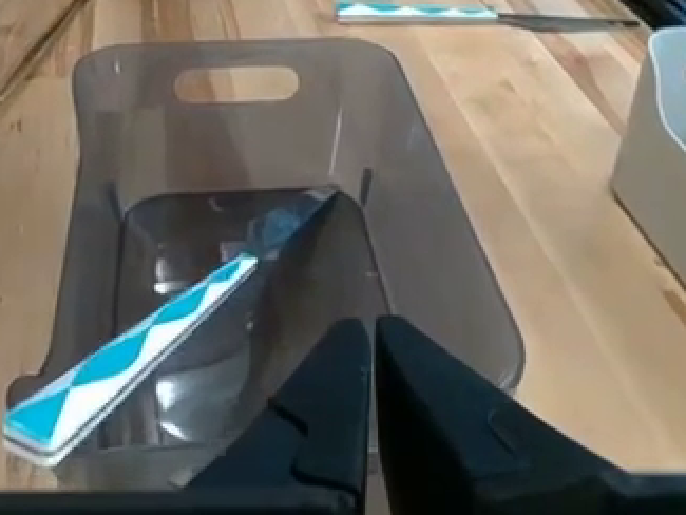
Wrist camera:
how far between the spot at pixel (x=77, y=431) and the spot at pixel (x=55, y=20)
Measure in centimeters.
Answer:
39.3 cm
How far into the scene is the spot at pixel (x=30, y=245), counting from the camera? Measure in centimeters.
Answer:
31.4 cm
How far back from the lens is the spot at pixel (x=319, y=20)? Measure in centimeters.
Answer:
49.1 cm
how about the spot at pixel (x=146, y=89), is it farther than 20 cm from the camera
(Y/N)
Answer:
Y
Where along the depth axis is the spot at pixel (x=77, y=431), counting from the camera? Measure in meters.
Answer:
0.158 m
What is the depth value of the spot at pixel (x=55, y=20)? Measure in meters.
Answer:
0.462 m
